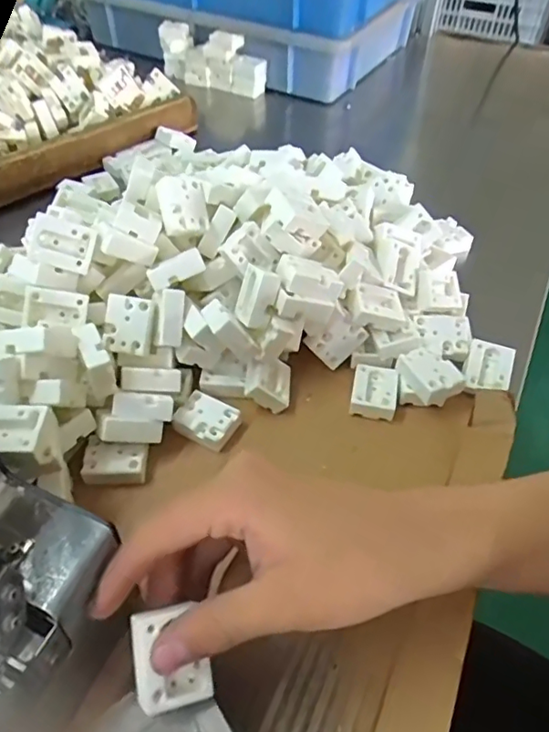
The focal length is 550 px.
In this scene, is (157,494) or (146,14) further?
(146,14)

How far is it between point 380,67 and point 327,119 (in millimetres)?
218

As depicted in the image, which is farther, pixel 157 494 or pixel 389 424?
pixel 389 424

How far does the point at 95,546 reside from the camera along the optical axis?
218 mm

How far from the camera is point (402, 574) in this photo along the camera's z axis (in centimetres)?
22.2

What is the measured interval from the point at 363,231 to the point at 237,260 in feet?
0.342

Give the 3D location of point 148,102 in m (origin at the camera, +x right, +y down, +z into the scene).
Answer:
(-0.145, -0.301, 0.626)

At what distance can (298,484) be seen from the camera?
0.233 m

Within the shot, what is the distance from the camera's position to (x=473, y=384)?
373 millimetres

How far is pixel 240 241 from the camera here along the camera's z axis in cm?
36.0

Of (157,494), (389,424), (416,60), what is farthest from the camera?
(416,60)

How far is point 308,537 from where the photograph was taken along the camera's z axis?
22.1 cm

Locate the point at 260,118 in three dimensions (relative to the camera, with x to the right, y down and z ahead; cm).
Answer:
(-2.0, -33.3, 74.3)

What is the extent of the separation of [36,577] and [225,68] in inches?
27.37

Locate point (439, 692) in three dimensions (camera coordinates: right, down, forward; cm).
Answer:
(7.5, 14.9, 25.6)

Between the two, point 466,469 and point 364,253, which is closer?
point 466,469

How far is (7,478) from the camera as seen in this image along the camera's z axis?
0.236m

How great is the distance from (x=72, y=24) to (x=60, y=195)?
2.103 feet

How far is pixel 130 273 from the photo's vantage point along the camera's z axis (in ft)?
1.165

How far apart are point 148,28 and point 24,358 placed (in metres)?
0.662

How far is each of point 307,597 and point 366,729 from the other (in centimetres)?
8.0

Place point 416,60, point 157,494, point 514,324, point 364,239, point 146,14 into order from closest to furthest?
1. point 157,494
2. point 364,239
3. point 146,14
4. point 416,60
5. point 514,324

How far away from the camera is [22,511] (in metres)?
0.226
